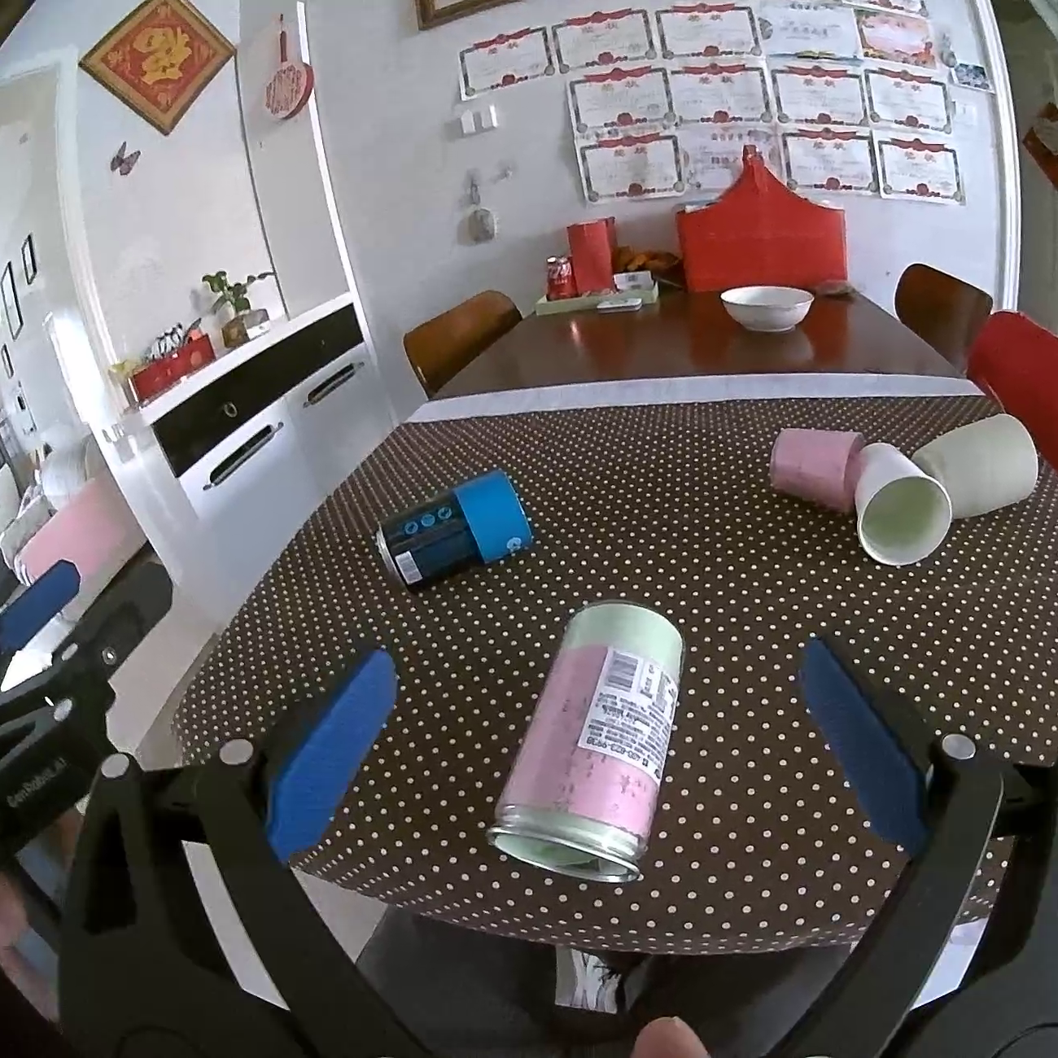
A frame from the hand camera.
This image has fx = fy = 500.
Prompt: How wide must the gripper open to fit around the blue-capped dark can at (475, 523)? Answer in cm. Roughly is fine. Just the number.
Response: 6

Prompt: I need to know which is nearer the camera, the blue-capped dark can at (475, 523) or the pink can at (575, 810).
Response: pink can

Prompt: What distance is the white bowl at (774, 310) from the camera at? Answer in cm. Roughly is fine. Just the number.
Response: 78

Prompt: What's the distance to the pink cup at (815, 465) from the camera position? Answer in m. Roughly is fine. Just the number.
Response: 0.37

